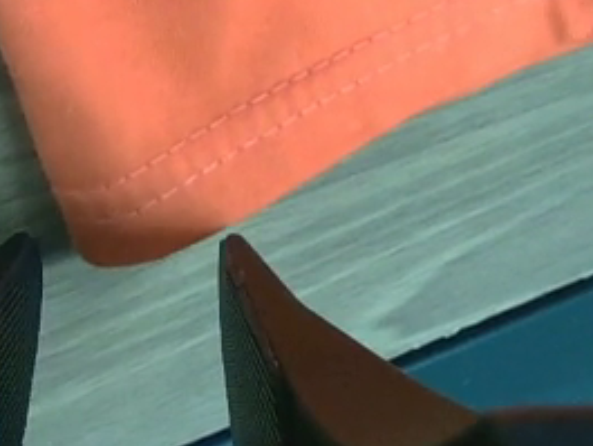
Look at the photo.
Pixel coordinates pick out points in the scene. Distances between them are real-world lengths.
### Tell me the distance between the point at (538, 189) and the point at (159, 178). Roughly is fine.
~4 inches

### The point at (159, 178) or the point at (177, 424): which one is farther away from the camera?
the point at (177, 424)

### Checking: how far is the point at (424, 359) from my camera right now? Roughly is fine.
~9 inches

